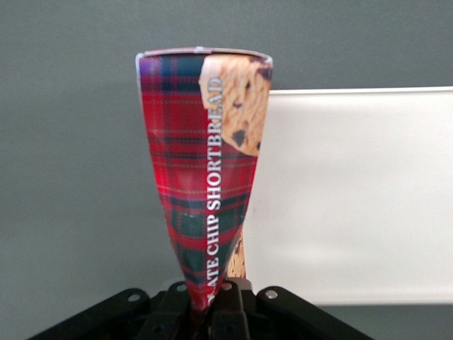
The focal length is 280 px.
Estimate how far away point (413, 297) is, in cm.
35.2
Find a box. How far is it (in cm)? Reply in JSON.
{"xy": [205, 178], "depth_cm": 8.9}
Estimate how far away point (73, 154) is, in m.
0.28
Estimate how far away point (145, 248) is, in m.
0.33
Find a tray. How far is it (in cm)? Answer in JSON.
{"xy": [354, 198], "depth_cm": 29.5}
